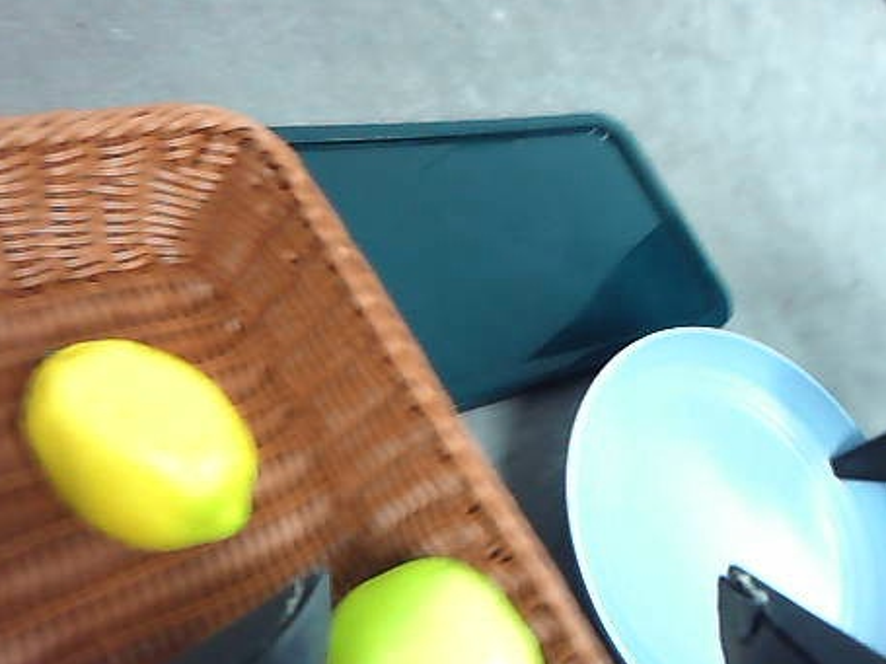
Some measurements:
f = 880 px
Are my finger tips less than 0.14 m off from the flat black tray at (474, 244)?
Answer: No.
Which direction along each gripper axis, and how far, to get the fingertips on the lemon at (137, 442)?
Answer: Left by 0.119 m, down by 0.030 m and forward by 0.136 m.
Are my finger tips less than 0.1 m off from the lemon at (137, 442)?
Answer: No.
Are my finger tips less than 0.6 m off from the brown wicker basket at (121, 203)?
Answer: Yes.
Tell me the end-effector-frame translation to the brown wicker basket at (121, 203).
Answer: Left by 0.156 m, up by 0.030 m and forward by 0.234 m.
